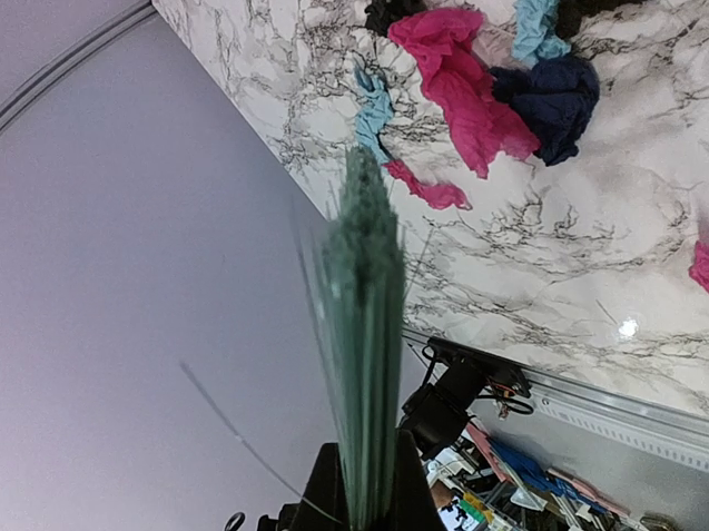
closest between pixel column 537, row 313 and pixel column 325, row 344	pixel column 537, row 313
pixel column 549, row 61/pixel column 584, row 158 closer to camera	pixel column 549, row 61
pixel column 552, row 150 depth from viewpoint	19cm
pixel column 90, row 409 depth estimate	50cm
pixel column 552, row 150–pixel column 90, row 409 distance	70cm
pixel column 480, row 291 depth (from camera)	39cm
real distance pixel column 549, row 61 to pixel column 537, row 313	25cm
